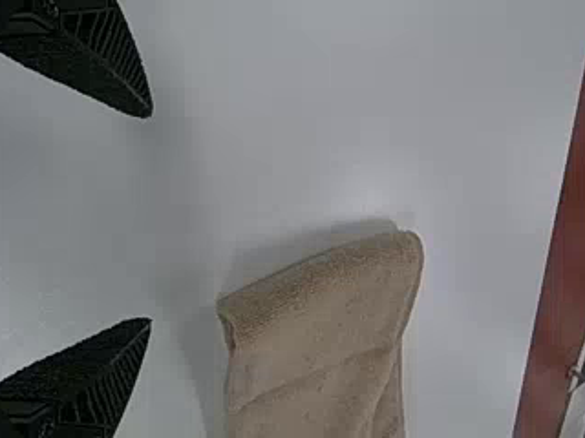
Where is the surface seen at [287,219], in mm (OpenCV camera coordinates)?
(-3, 1, 294)

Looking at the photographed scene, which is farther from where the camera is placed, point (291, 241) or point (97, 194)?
point (291, 241)

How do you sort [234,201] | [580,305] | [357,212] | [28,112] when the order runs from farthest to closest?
[580,305] → [357,212] → [234,201] → [28,112]

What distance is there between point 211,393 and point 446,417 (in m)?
0.359

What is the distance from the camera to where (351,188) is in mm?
312

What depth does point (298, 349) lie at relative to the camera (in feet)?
1.009

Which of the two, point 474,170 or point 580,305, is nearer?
point 474,170

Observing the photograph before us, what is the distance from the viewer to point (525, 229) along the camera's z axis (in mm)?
451

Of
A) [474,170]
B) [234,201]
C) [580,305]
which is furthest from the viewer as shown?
[580,305]

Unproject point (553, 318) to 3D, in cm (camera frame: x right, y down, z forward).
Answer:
(168.1, 64.3, 246.6)

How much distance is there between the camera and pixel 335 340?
327 mm

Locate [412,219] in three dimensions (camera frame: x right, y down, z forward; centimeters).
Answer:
(10.9, 0.1, 35.6)

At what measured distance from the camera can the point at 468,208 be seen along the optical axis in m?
0.389

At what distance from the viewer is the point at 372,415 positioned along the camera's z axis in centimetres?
39.3

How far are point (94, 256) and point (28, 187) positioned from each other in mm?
52

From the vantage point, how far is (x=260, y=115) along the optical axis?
257mm

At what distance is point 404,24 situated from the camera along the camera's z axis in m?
0.283

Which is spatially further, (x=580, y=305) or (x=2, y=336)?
(x=580, y=305)

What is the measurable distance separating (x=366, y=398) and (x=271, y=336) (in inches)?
6.05

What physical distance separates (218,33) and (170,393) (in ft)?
0.826

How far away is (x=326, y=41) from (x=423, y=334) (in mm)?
319

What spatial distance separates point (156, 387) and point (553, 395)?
357.9 centimetres

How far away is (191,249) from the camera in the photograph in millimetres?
266
